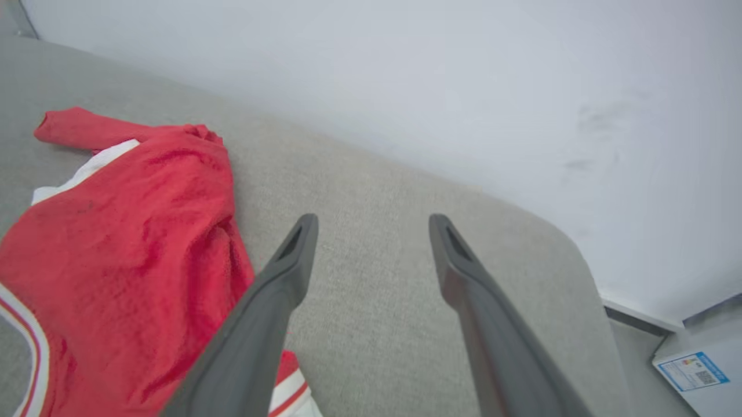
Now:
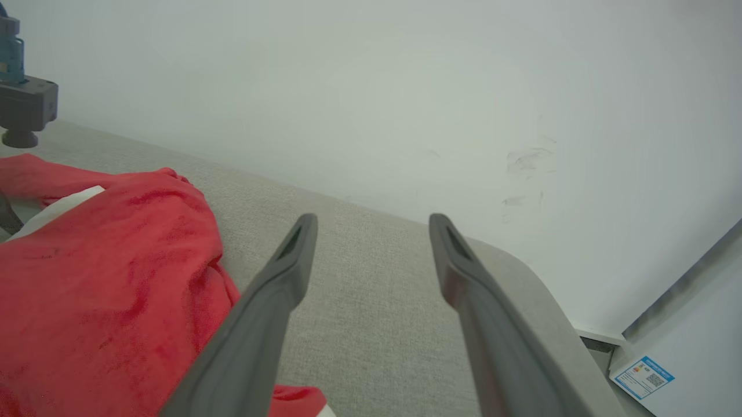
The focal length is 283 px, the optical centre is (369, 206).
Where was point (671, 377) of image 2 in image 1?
[725, 379]
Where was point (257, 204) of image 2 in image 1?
[282, 158]
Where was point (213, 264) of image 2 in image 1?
[223, 224]
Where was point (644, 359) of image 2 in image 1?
[699, 354]
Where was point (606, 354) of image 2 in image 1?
[657, 337]
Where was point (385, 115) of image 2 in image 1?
[434, 54]
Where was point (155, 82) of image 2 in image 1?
[200, 19]
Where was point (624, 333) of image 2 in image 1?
[684, 321]
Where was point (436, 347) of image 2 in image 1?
[431, 325]
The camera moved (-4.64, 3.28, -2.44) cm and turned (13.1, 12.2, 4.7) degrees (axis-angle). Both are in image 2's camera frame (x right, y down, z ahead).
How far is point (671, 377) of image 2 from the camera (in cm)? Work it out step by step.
In image 1: (725, 379)
Lens distortion: too large to triangulate
Estimated depth ≈ 62.0 cm
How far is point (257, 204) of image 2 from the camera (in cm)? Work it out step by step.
In image 1: (282, 158)
Lens distortion: small
Without the rotation = (282, 158) rotated by (-13.1, -12.2, -4.7) degrees = (210, 232)
Disparity in x = 210 - 257 = -47 px
Pixels from centre = 210 - 369 = -159 px
Depth = (focal length × move right - pixels from centre × move ahead) / disparity = (283 × (-4.64) - (-159) × (-2.44)) / (-47) = (-1313.12 - 387.96) / (-47) = -1701.08 / (-47) = 36.2 cm
